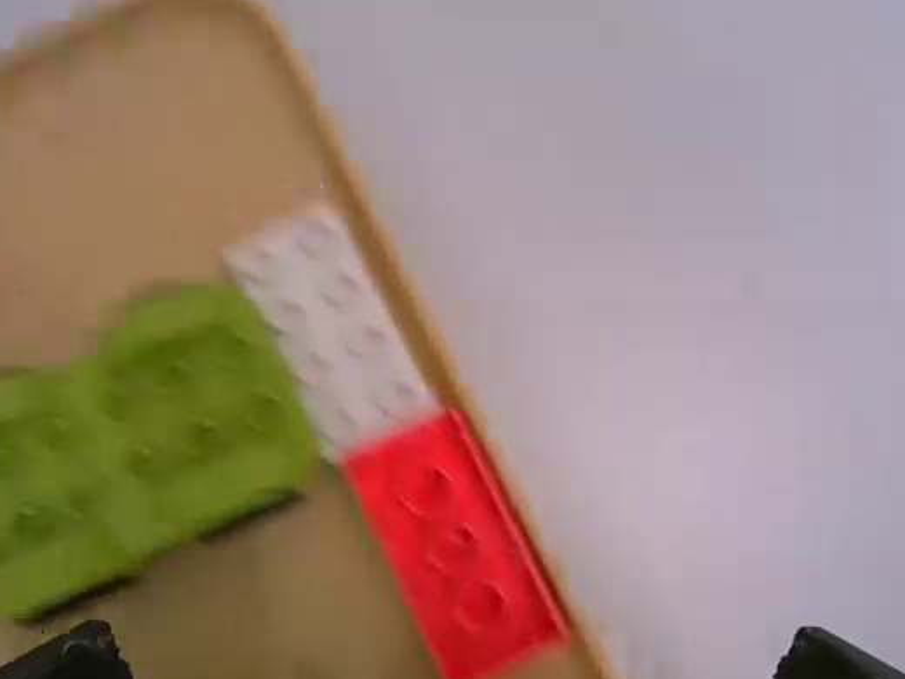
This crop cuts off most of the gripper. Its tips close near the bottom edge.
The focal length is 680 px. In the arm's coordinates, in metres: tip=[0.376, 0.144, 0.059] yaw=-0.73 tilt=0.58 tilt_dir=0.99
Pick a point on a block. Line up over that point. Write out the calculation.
Block: at (475, 589)
Where the gripper would land: (478, 588)
Offset right in the picture ≈ -0.001 m
Offset up in the picture ≈ 0.001 m
Picture right, in the arm's axes = (cos(yaw), sin(yaw)) = (cos(-0.73), sin(-0.73)) = (0.745, -0.667)
Picture up, in the arm's axes = (-sin(yaw), cos(yaw)) = (0.667, 0.745)
Move = offset right · picture right + offset up · picture up = -0.001 · (0.745, -0.667) + 0.001 · (0.667, 0.745) = (0.000, 0.001) m
Target = tip + move = (0.376, 0.144) + (0.000, 0.001) = (0.376, 0.145) m
Length of the move = √(0.000² + 0.001²) = 0.001 m
Lined up to begin with (within 0.02 m)? 0.001 < 0.02, so yes
